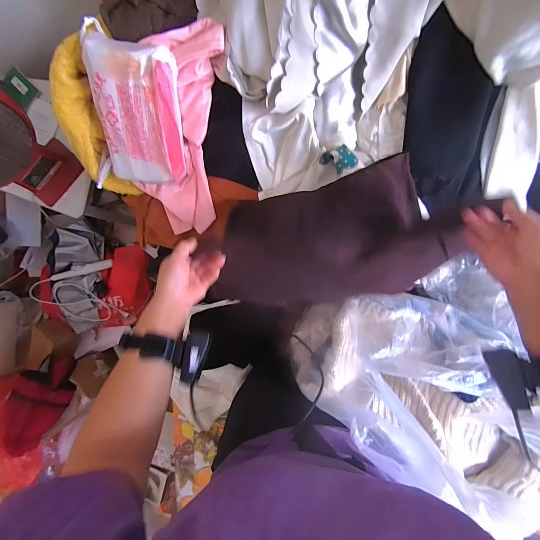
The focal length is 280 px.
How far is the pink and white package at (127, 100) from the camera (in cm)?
55.7
